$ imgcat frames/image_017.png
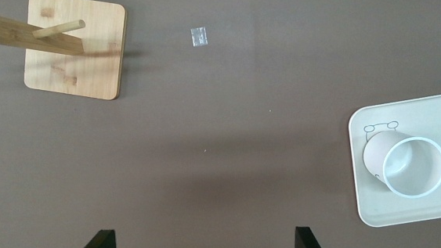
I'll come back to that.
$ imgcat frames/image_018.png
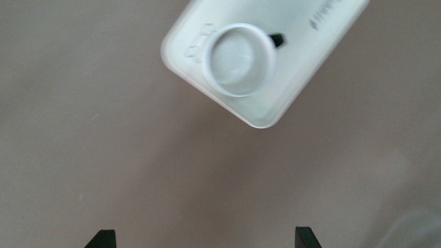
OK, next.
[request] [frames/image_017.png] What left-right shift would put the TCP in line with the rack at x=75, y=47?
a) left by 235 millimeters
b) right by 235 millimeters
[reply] a
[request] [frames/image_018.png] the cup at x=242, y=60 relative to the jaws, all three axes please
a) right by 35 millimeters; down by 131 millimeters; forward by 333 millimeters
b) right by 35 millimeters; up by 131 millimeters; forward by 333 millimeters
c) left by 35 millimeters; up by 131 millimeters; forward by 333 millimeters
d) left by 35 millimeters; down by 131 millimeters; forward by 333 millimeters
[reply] b
